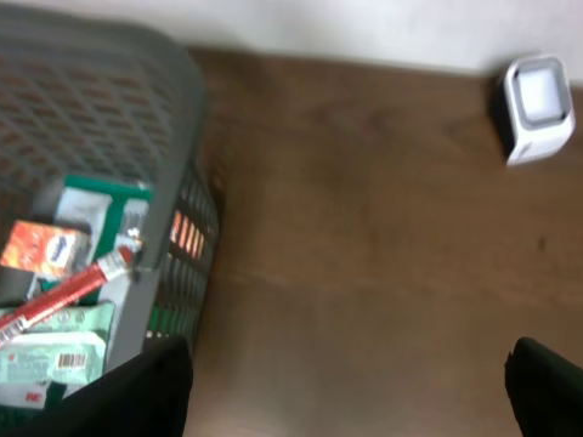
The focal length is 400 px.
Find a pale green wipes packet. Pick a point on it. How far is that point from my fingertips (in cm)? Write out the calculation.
Where the fingertips would meet: pixel (343, 358), depth ≈ 9.5 cm
Pale green wipes packet: pixel (58, 357), depth ≈ 41.0 cm
Forward = object depth − fingertip depth = 41.0 − 9.5 = 31.5 cm
Right of the fingertips ≈ -30.2 cm
Down from the fingertips ≈ 11.2 cm
Distance = √(forward² + right² + down²) = √(31.5² + (-30.2)² + 11.2²) = 45.1 cm
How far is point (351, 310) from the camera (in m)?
0.508
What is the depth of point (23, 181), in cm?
44.3
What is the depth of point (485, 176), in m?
0.575
